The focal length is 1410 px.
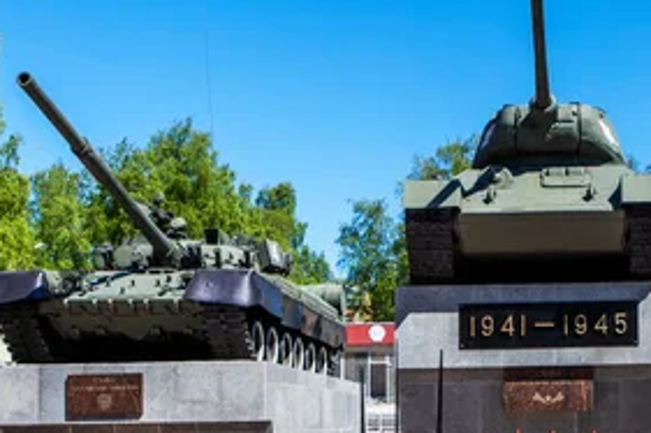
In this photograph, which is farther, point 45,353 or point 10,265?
point 10,265

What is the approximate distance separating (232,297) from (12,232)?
31.0 meters

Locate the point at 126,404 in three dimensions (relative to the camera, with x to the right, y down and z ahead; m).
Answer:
(-2.57, 2.42, 18.10)

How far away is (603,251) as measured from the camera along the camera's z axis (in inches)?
664

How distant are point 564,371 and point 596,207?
6.41ft

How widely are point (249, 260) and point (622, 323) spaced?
6.83 metres

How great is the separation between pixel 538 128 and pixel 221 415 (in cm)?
538

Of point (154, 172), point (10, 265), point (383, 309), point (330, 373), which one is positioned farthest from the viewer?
point (383, 309)

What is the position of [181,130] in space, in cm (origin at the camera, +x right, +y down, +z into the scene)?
(-668, -398, 6573)

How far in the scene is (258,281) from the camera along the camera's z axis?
18266mm

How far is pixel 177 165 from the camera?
62.9 m

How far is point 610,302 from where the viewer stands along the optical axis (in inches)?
638

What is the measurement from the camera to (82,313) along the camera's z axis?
18.9 meters

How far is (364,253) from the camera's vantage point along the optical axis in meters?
78.1

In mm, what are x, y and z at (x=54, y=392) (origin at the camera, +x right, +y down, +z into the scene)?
(-3531, 2296, 18312)

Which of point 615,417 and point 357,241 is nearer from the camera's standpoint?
point 615,417

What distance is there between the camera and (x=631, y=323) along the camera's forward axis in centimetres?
1611

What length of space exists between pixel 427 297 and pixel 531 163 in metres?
2.35

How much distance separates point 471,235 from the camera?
16.6 meters

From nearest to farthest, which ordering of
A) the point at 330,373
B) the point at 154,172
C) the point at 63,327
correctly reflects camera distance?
the point at 63,327
the point at 330,373
the point at 154,172

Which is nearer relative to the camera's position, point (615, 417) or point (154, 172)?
point (615, 417)

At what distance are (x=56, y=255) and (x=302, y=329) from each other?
51248mm

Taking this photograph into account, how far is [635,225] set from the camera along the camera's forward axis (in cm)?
1589
